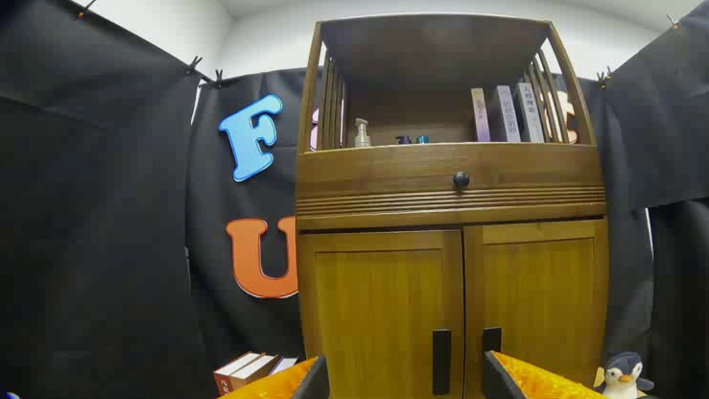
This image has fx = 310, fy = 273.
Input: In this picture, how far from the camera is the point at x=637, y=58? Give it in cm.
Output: 62.5 cm
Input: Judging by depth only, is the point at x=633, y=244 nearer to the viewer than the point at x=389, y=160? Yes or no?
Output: No
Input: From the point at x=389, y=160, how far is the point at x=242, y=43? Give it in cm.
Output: 148.7 cm
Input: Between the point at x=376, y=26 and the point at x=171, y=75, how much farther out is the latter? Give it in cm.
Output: 27.8 cm
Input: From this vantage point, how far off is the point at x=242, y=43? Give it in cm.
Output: 141.6 cm
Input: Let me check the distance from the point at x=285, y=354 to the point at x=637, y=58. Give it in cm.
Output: 171.1 cm
